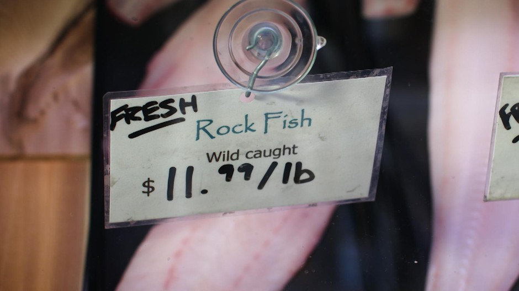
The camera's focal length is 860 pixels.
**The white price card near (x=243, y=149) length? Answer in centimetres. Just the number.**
11.4

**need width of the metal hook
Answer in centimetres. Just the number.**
1.1

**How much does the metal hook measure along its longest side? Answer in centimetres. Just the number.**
2.9

